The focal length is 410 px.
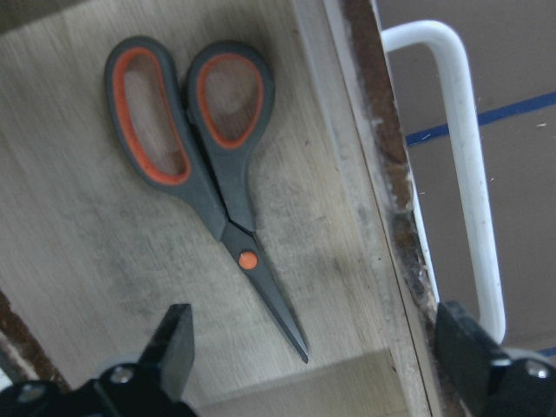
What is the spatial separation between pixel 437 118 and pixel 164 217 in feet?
0.719

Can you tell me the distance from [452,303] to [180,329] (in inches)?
3.55

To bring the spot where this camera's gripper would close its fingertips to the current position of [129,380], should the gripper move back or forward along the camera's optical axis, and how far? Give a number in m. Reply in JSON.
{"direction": "back", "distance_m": 0.063}

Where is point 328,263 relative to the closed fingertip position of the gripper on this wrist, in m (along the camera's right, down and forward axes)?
(0.013, -0.007, 0.068)

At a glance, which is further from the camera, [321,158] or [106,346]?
[106,346]

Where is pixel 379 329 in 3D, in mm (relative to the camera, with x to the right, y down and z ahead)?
(57, 73, 243)

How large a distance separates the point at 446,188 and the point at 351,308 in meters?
0.154

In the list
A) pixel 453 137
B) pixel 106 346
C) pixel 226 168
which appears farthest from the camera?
pixel 106 346

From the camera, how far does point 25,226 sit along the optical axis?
21.7 cm

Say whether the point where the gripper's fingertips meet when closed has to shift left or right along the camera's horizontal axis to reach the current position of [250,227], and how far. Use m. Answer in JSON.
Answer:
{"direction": "left", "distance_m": 0.029}

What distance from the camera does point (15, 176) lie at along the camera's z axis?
0.681ft

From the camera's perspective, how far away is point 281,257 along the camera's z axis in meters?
0.225

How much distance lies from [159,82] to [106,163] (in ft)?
0.170

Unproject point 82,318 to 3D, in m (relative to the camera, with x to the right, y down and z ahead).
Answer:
(-0.119, 0.065, 0.238)

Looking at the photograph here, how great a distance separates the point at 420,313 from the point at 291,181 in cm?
9.0

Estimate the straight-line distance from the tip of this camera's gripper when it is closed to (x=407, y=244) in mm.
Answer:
44

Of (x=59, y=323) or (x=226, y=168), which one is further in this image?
(x=59, y=323)

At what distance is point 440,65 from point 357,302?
137 mm

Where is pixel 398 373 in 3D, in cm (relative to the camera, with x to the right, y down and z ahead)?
(7.0, 10.3, 25.0)

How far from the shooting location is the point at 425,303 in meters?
0.160

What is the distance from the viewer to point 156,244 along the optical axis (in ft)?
0.725

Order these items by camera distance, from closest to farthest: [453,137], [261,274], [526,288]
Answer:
[453,137], [261,274], [526,288]

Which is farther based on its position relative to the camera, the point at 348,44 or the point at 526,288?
the point at 526,288

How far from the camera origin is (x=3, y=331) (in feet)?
0.475

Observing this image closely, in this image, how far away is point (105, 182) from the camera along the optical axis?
0.683ft

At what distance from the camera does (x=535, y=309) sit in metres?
0.371

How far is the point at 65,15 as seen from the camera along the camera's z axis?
0.181 metres
